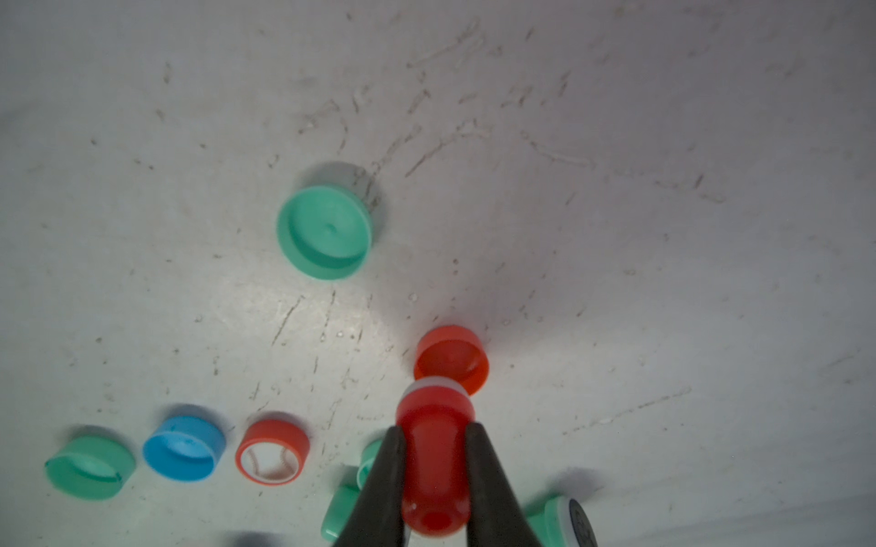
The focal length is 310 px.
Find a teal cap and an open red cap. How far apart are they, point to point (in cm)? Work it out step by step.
Teal cap: pixel (325, 232), depth ≈ 9.3 cm
Open red cap: pixel (453, 359), depth ≈ 10.9 cm
Difference in the image plane ≈ 5.7 cm
Depth difference = 10.9 - 9.3 = 1.6 cm
Total distance = √(difference in the image plane² + depth difference²) = √(5.7² + 1.6²) = 5.9 cm
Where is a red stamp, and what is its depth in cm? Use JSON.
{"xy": [434, 468], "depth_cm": 8.1}
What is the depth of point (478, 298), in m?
0.106
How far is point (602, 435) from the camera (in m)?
0.136
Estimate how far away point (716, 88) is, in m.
0.085
